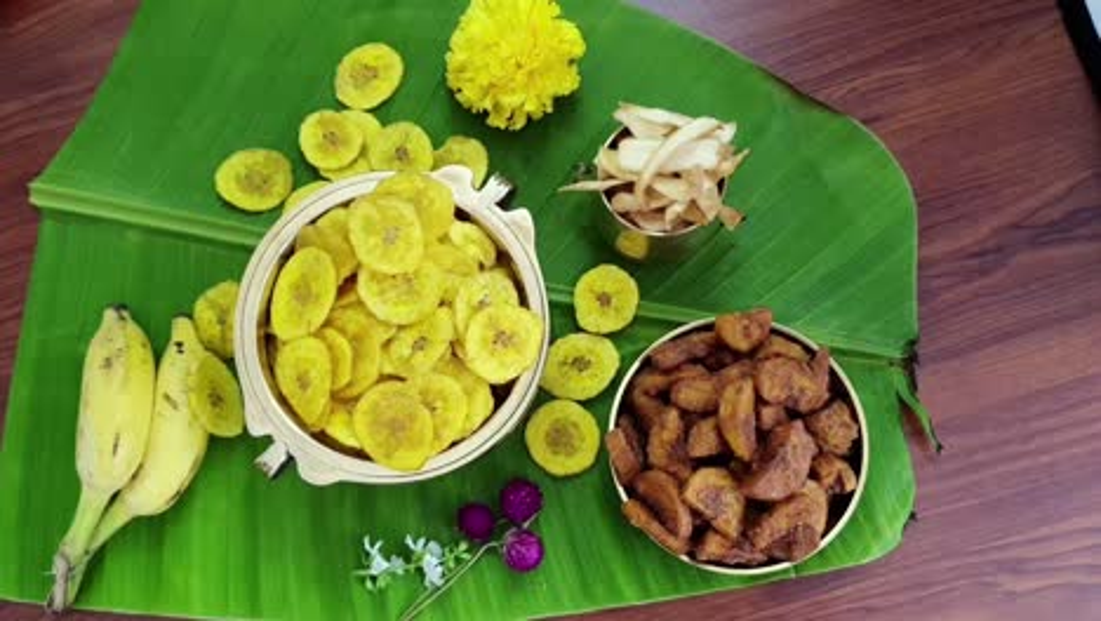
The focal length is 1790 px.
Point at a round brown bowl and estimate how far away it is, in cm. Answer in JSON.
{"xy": [855, 459], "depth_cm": 91.5}
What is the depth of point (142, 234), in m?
0.950
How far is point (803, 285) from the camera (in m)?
0.965
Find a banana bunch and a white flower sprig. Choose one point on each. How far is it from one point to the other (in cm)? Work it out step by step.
Banana bunch: at (137, 433), depth ~ 90.4 cm
White flower sprig: at (415, 563), depth ~ 92.1 cm
Difference in the image plane ~ 15.5 cm
Depth difference = 92.1 - 90.4 = 1.7 cm
Total distance = sqrt(difference in the image plane**2 + depth difference**2) = sqrt(15.5**2 + 1.7**2) = 15.6 cm
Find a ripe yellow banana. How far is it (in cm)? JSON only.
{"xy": [107, 433], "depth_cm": 89.7}
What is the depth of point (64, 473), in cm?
92.5
